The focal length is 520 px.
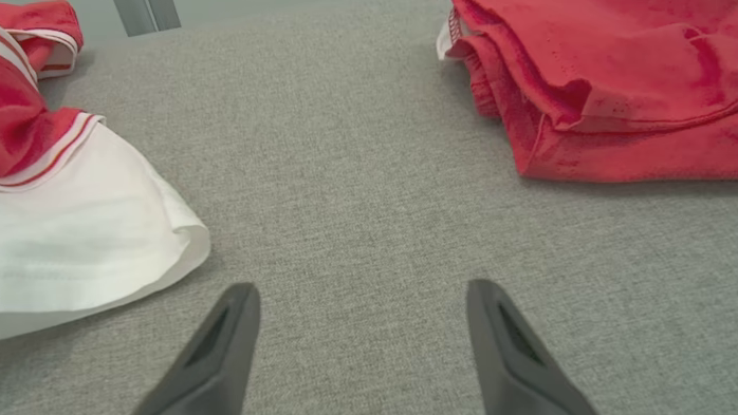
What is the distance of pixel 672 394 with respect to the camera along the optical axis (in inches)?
6.24

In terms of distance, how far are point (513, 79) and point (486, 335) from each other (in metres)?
0.170

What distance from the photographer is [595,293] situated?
0.185 m

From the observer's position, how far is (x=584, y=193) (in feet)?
0.727

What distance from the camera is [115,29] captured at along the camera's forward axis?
27.79 inches

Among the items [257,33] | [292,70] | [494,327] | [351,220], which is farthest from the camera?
[257,33]

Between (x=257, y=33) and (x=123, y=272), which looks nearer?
(x=123, y=272)

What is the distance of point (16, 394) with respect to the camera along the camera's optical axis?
0.163m

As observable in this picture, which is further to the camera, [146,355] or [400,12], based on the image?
[400,12]

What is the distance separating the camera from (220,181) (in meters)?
0.238

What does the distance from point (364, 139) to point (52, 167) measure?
14.8 centimetres

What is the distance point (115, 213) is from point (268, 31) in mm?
228

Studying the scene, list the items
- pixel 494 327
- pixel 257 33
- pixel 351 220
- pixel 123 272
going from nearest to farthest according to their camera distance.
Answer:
1. pixel 494 327
2. pixel 123 272
3. pixel 351 220
4. pixel 257 33

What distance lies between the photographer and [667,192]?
22.0cm

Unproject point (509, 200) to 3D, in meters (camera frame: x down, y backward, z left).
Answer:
(-0.003, -0.220, -0.057)

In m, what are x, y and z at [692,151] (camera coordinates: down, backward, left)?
(-0.021, -0.211, -0.125)

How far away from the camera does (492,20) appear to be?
9.83 inches

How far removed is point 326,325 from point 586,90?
0.129m

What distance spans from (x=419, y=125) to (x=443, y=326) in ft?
0.395

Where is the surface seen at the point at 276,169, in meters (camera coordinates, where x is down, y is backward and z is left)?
(-0.017, -0.242, 0.044)

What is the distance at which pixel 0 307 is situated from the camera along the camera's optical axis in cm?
15.4

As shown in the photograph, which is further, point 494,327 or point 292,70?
point 292,70

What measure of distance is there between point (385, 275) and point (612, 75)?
12.4 cm
